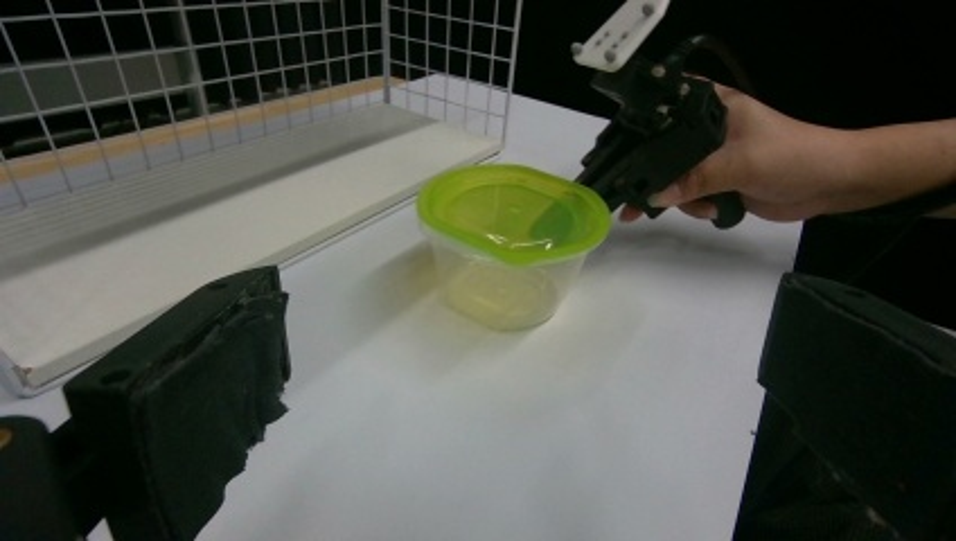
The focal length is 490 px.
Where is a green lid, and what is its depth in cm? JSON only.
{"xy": [512, 210], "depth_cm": 30.5}
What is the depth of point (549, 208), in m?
0.299
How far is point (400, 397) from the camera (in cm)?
23.3
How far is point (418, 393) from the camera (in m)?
0.236
